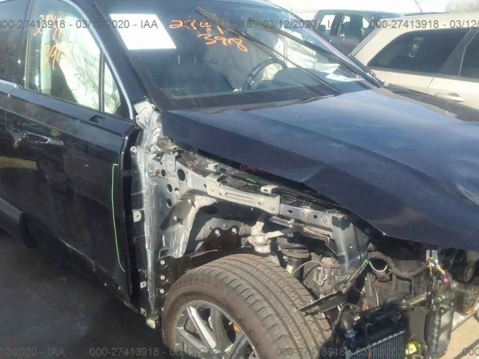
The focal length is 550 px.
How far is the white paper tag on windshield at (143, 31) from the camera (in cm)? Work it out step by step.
Edges: (110, 15), (175, 48)
Actual size ≈ 36.7 cm
Apparent size = √((175 − 110)² + (48 − 15)²) = 73 px
Distance = focal length × actual size ÷ apparent size = 550 × 36.7 ÷ 73 = 276.5 cm
